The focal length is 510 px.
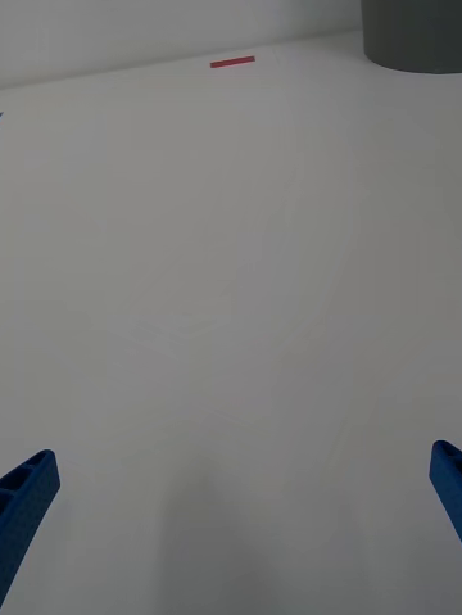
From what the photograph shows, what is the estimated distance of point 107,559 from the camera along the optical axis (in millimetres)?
159

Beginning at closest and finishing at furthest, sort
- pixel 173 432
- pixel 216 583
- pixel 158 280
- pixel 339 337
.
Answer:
pixel 216 583 → pixel 173 432 → pixel 339 337 → pixel 158 280

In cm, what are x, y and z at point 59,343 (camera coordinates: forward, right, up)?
(23.9, -8.0, -1.7)

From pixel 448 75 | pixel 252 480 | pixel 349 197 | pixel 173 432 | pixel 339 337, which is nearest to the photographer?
pixel 252 480

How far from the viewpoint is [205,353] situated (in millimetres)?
218

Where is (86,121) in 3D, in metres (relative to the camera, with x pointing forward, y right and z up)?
(0.454, -0.128, 0.165)

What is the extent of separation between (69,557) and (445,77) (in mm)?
427

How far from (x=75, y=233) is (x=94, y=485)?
0.581 feet

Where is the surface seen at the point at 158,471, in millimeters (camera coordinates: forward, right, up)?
(180, -26, -59)

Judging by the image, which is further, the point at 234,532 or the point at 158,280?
the point at 158,280

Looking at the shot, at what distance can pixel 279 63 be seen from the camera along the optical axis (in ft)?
1.62

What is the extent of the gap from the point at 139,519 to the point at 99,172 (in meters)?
0.27

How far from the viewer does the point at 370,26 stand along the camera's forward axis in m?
0.44

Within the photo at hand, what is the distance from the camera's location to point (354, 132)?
0.35 m

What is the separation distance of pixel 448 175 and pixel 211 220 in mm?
142

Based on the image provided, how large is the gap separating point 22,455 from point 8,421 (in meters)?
0.02

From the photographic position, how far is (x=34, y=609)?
0.15 metres

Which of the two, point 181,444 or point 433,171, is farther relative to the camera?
point 433,171

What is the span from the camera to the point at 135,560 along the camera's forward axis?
0.16 metres

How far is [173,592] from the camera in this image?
14.9 centimetres

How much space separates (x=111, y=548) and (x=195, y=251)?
159 mm

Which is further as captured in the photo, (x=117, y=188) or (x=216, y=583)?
(x=117, y=188)

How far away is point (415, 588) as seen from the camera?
13.8 cm
